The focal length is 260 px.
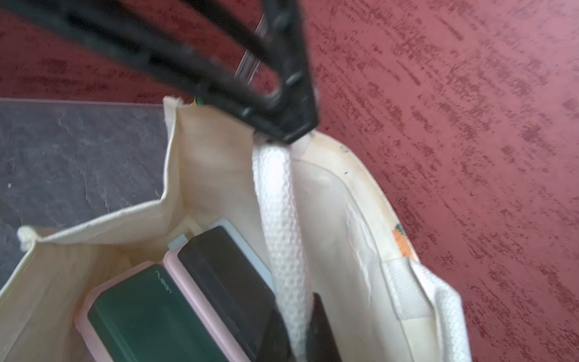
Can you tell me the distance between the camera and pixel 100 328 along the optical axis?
220mm

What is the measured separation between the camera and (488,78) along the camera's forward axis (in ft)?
1.323

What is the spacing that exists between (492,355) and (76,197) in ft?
2.399

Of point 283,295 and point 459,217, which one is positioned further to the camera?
point 459,217

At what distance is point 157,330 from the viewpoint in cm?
23.8

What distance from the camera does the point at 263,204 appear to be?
0.287 ft

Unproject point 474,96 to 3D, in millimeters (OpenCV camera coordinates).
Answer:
(300, -129, 419)

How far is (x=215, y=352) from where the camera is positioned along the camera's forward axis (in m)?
0.255

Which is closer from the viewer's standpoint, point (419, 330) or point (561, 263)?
point (419, 330)

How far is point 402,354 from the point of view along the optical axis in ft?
0.593

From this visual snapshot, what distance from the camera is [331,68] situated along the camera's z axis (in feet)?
1.924

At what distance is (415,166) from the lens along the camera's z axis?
1.639 feet

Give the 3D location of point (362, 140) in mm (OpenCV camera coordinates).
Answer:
(157, -82, 563)

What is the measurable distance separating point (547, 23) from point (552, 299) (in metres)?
0.372

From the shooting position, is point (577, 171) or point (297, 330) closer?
point (297, 330)

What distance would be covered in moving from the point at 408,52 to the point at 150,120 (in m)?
0.550

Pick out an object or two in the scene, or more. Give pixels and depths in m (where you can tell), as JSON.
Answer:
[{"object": "green pencil case", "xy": [146, 332], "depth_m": 0.233}, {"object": "black pencil case", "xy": [223, 279]}]

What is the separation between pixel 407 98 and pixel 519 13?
0.602ft
